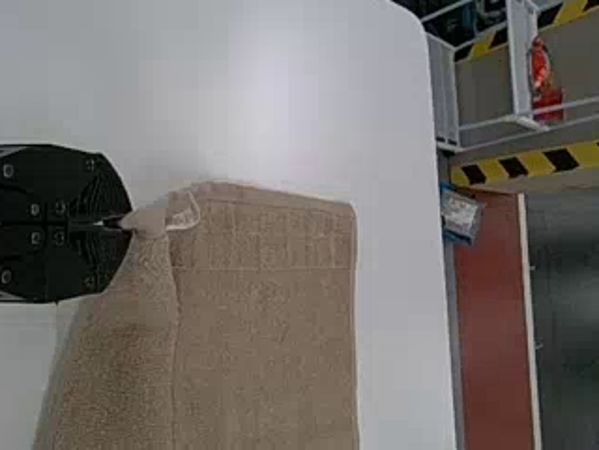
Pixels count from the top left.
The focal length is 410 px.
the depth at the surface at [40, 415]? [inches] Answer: 9.4
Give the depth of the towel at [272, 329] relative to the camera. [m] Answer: 0.353
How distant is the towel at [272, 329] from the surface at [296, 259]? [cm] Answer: 6.7
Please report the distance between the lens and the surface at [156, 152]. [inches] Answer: 11.8
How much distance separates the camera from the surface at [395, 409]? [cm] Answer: 46.5
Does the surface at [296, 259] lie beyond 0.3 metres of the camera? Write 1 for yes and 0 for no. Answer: 1
